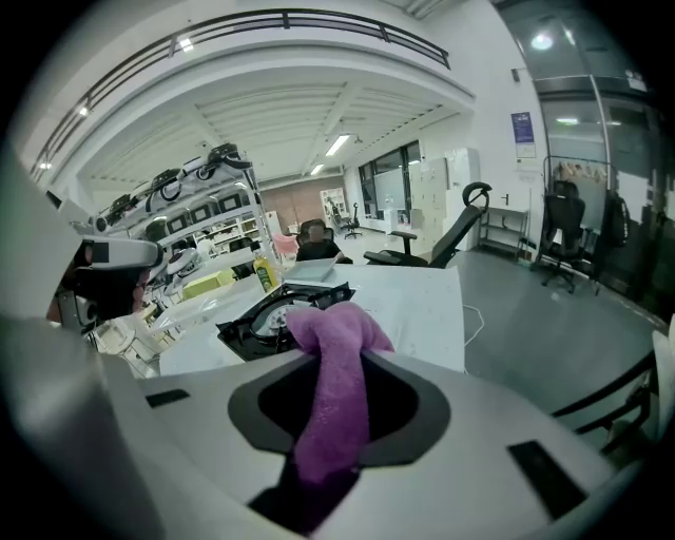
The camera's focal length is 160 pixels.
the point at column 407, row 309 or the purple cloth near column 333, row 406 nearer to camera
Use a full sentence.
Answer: Of the point at column 407, row 309 and the purple cloth near column 333, row 406, the lower depth value goes to the purple cloth near column 333, row 406.
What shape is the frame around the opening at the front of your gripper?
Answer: It's a dark, roughly hexagonal frame with rounded corners.
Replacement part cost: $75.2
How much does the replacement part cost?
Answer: The replacement part costs $75.2.
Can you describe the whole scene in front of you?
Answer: I'm in a bright, white-walled workspace with a grey floor, an upper level with a dark railing, and shelves full of equipment on the left. A soft purple item is at my gripper, above a white table holding a dark device and a yellow bottle. Someone is seated at the far end of the table, and several black office chairs stand around the room.
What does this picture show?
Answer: It shows a wide fisheye view of a workshop or office, with a purple item at my gripper and a white table beyond it.
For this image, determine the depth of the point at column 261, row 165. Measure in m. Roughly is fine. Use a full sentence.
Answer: The point at column 261, row 165 appears at a camera distance of 3.7 m.
